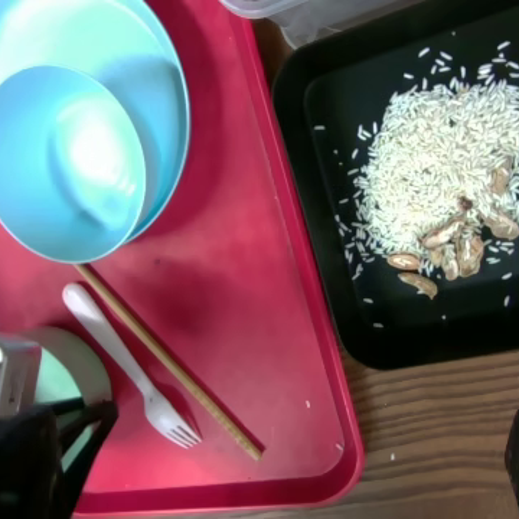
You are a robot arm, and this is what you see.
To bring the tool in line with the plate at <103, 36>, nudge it left.
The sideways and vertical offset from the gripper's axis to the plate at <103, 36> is 11.7 cm left and 7.7 cm up.
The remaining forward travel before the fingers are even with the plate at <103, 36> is 25.9 cm.
